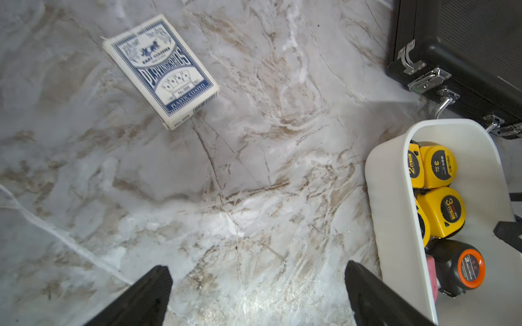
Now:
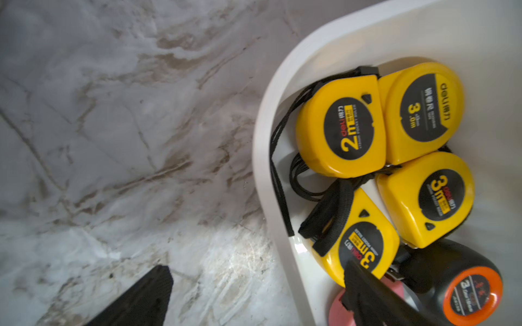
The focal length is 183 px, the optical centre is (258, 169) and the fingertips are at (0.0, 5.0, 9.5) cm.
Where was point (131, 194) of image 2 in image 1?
[256, 196]
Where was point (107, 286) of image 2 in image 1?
[232, 255]
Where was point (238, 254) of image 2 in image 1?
[309, 245]
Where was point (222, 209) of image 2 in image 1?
[302, 213]
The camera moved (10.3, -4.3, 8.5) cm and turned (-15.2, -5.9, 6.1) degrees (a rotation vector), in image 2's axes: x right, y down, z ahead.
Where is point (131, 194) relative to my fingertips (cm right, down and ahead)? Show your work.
In image 1: (256, 196)
Lens distortion: small
Corrected for the turn = (256, 196) rotated by (15.2, 5.9, -6.1) degrees = (275, 146)
Parallax in x = 275 − 131 = 144 px
Pixels from centre = 275 − 258 = 17 px
Depth = (focal length × move right − pixels from centre × move ahead) ÷ parallax = (183 × 10.3 − 17 × 8.5) ÷ 144 = (1884.9 − 144.5) ÷ 144 = 1740.4 ÷ 144 = 12.1 cm
Right of the camera = (x − centre x) × depth ÷ focal length = (131 − 258) × 12.1 ÷ 183 = -8.4 cm
Down from the camera = (y − centre y) × depth ÷ focal length = (194 − 169) × 12.1 ÷ 183 = 1.7 cm
Offset = (right, down, depth) − fingertips = (-8.4, 1.7, 12.1) − (0.0, 5.0, 9.5) = (-8.4, -3.3, 2.6) cm
Between the fingers? no
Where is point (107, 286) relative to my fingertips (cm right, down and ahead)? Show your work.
In image 1: (232, 255)
Lens distortion: small
Corrected for the turn = (232, 255) rotated by (15.2, 5.9, -6.1) degrees = (258, 202)
Parallax in x = 258 − 107 = 151 px
Pixels from centre = 258 − 258 = 0 px
Depth = (focal length × move right − pixels from centre × move ahead) ÷ parallax = (183 × 10.3 − 0 × 8.5) ÷ 151 = (1884.9 − 0) ÷ 151 = 1884.9 ÷ 151 = 12.5 cm
Right of the camera ≈ -10.3 cm
Down from the camera ≈ 7.4 cm
Offset = (right, down, depth) − fingertips = (-10.3, 7.4, 12.5) − (0.0, 5.0, 9.5) = (-10.3, 2.4, 3.0) cm
Between the fingers? no
